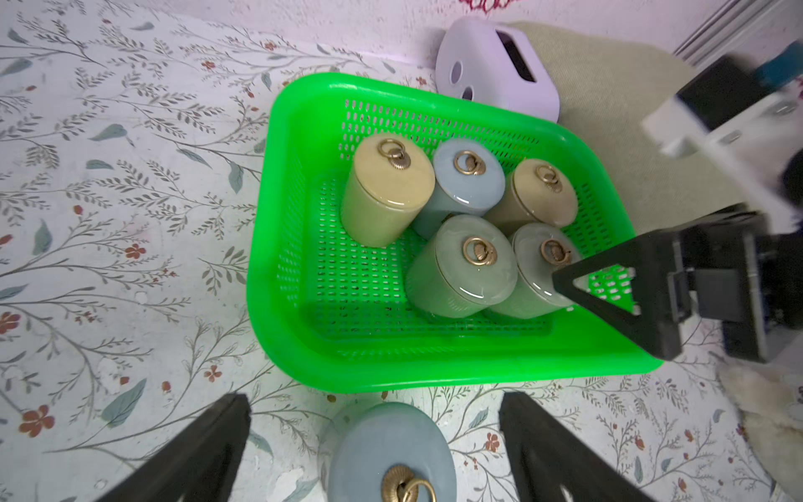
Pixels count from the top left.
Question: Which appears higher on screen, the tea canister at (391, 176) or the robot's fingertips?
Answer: The tea canister at (391, 176)

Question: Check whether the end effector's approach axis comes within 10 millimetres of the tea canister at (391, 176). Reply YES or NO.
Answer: NO

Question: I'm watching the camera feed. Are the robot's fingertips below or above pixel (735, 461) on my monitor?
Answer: Above

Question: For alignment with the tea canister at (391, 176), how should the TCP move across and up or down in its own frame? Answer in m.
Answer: Right by 0.01 metres, up by 0.03 metres

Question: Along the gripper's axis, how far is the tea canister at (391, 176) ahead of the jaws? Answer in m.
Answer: About 0.18 metres

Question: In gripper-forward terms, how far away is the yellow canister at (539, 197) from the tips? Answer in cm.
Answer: About 21 centimetres

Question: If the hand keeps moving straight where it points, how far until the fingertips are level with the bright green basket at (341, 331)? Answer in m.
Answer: About 0.14 metres

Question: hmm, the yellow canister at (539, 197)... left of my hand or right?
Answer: Right

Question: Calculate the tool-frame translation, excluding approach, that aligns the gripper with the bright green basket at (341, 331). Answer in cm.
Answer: Left by 4 centimetres, down by 10 centimetres

